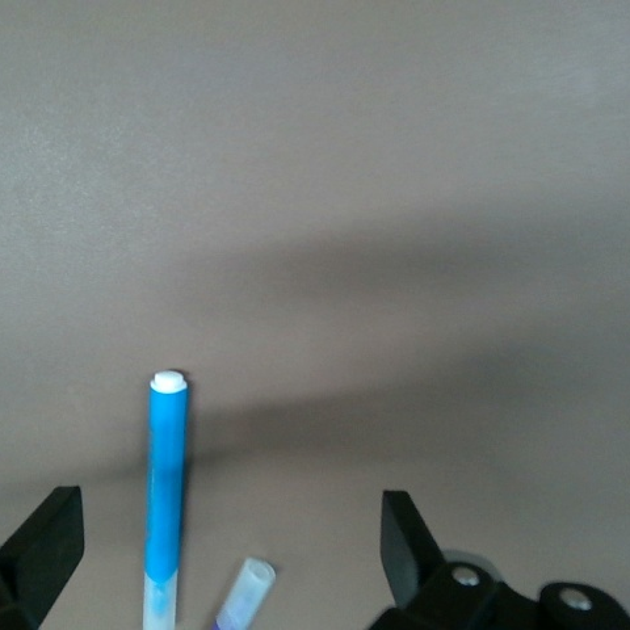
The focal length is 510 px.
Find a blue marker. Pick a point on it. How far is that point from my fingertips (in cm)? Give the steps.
Where the fingertips would meet: at (237, 502), depth ~ 16.4 cm
Blue marker: at (169, 390), depth ~ 21.9 cm
Forward = object depth - fingertip depth = 21.9 - 16.4 = 5.5 cm
Right of the fingertips ~ -3.3 cm
Down from the fingertips ~ -2.8 cm
Straight-line distance = sqrt(forward**2 + right**2 + down**2) = sqrt(5.5**2 + (-3.3)**2 + (-2.8)**2) = 7.0 cm
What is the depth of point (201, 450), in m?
0.23
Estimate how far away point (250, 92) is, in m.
0.20
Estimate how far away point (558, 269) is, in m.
0.22
